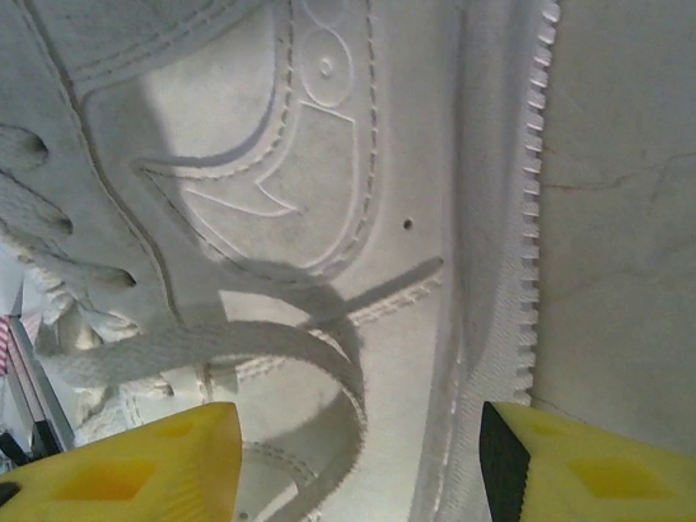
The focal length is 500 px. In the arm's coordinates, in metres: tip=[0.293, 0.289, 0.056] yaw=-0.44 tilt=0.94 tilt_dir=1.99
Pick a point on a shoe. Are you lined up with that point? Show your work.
Shoe: at (275, 247)
Where the gripper would land if it went straight down: (487, 392)
Offset right in the picture ≈ -0.058 m
Offset up in the picture ≈ 0.038 m
Picture right, in the arm's axes = (cos(yaw), sin(yaw)) = (cos(-0.44), sin(-0.44)) = (0.905, -0.426)
Picture up, in the arm's axes = (-sin(yaw), cos(yaw)) = (0.426, 0.905)
Move = offset right × picture right + offset up × picture up = -0.058 × (0.905, -0.426) + 0.038 × (0.426, 0.905) = (-0.036, 0.059) m
New position = tip + move = (0.293, 0.289) + (-0.036, 0.059) = (0.257, 0.348) m
Distance to move = √((-0.036)² + 0.059²) = 0.069 m
Lined up (within 0.02 m)? 0.069 ≥ 0.02, so no
